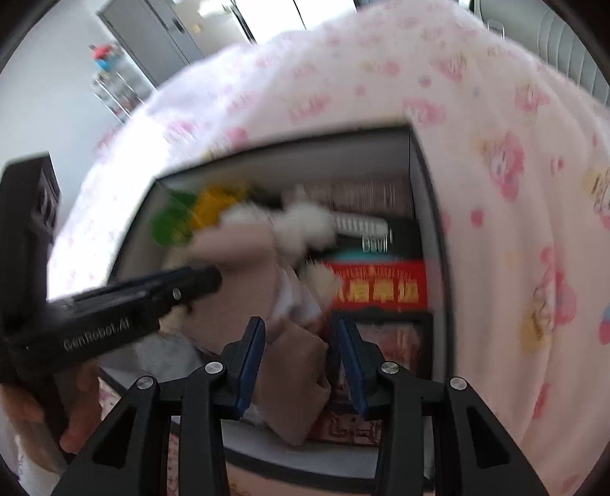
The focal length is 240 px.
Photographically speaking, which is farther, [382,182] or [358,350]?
[382,182]

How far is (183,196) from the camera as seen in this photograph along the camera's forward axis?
0.919 ft

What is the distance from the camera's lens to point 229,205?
0.838 feet

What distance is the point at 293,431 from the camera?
0.14 metres

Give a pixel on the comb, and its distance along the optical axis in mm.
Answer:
(362, 226), 224 mm

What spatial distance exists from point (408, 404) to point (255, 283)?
0.14 metres

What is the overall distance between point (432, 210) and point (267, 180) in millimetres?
172

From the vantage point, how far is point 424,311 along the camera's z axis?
16.5 centimetres

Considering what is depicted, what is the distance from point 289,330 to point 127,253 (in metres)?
0.23

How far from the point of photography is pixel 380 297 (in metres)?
0.19

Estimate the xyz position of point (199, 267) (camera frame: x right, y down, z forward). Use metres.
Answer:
(-0.078, 0.013, 0.162)

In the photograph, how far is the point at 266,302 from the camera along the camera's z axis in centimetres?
16.9

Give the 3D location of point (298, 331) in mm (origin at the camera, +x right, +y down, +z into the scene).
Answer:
(-5, 60, 164)

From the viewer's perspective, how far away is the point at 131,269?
242 millimetres

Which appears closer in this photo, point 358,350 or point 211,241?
point 358,350

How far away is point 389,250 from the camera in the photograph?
207mm

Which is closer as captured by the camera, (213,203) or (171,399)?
(171,399)

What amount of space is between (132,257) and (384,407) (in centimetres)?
30.9
